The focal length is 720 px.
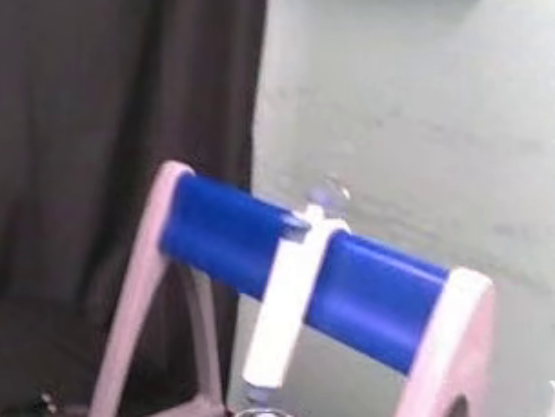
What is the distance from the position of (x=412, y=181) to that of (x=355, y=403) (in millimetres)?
329

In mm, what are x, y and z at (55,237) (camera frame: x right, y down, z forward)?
(-289, 38, 914)

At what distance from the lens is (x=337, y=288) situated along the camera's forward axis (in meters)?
0.485

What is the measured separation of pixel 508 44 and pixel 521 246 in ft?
0.716

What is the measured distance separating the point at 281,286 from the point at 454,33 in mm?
485

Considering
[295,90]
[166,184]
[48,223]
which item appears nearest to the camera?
[166,184]

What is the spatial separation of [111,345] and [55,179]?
344 mm

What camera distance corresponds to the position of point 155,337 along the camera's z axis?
1.075 metres

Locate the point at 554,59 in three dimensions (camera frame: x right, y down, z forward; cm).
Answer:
(28.1, -15.0, 78.5)

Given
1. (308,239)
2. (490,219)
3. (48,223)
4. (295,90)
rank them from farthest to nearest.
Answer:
(295,90) > (48,223) > (490,219) > (308,239)

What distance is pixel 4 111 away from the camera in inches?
32.48

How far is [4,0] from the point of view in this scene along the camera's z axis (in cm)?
78.7

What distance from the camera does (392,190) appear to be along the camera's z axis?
924 millimetres

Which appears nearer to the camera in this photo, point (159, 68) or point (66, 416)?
point (66, 416)

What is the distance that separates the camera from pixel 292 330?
0.486m

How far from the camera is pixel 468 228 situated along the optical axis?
2.843ft

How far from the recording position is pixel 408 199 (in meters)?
0.910

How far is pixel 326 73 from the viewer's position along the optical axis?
3.158 ft

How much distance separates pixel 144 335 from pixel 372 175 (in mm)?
421

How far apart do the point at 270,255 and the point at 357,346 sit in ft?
0.317

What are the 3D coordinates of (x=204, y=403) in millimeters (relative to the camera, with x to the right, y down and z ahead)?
(-75, 202, 724)

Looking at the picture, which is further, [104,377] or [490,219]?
[490,219]

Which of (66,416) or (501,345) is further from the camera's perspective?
(501,345)
